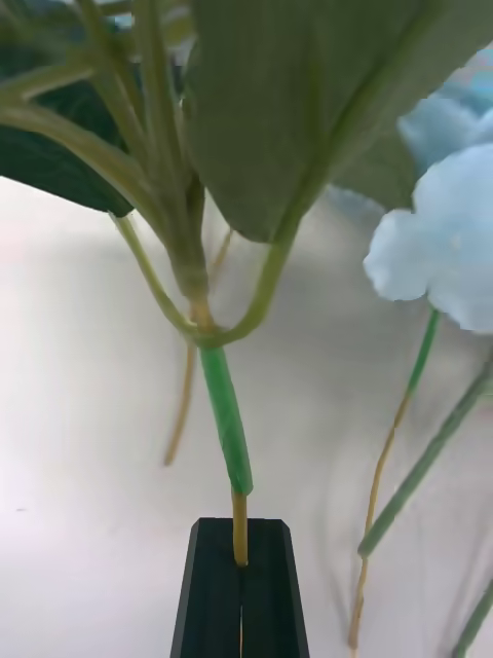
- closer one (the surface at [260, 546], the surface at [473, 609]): The surface at [260, 546].
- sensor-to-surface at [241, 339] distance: 9 in.
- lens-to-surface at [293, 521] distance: 9 in.
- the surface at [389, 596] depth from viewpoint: 9 in.
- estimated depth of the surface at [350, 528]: 9 in.
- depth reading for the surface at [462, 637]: 10 in.
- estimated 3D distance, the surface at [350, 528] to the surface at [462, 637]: 4 in.
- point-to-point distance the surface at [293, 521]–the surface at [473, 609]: 5 in.
